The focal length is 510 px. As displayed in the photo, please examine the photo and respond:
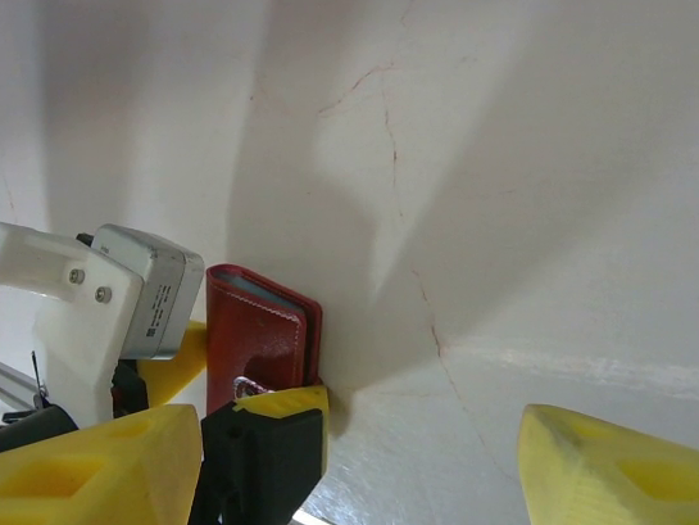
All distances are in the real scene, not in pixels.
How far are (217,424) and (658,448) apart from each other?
0.156 meters

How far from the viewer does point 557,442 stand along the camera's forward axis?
0.077 meters

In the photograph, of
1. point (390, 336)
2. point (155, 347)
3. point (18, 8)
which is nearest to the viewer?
point (155, 347)

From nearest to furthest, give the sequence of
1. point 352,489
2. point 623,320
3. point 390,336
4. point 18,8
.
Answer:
point 623,320 → point 390,336 → point 352,489 → point 18,8

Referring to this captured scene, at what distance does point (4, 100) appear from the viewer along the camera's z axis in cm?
45.6

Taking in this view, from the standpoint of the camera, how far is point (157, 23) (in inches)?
11.07

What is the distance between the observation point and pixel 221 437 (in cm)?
18.6

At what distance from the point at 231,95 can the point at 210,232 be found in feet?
0.262

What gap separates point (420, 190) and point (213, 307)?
0.445 ft

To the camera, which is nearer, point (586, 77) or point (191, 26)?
point (586, 77)

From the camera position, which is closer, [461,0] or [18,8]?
[461,0]

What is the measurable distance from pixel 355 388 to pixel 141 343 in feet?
0.330

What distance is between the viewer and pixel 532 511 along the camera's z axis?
88 mm

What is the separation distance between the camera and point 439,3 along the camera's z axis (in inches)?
6.83

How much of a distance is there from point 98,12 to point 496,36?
0.276 metres

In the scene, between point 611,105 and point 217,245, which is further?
point 217,245

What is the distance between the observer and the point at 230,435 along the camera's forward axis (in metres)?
0.190

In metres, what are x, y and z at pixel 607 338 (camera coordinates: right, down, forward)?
(0.084, 0.025, 0.163)

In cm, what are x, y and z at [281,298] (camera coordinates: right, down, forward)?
(-3.4, 1.8, 25.0)

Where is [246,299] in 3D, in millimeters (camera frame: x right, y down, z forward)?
(-51, 18, 253)

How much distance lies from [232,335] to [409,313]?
10.3cm

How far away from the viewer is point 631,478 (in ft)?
0.231

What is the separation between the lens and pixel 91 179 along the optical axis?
14.74 inches
